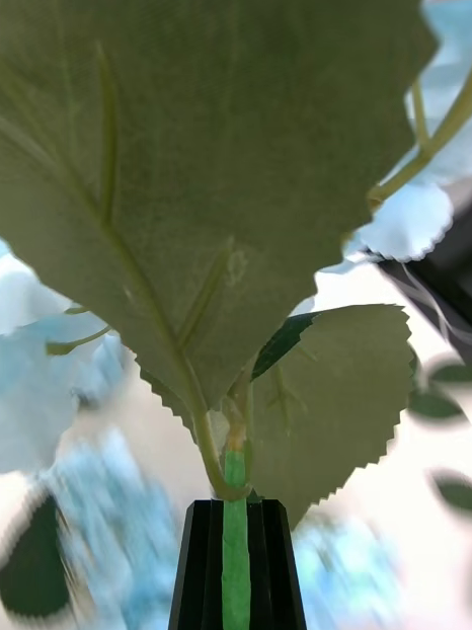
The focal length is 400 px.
extra camera distance the surface at <103, 374> compared to the surface at <388, 509>: 7 centimetres
deeper of the surface at <64, 444> and the surface at <415, 566>: the surface at <64, 444>
the surface at <348, 566> camera range: 29 centimetres
the surface at <427, 421> camera depth: 39 centimetres
point-to-point distance the surface at <427, 421>–the surface at <103, 374>: 33 centimetres
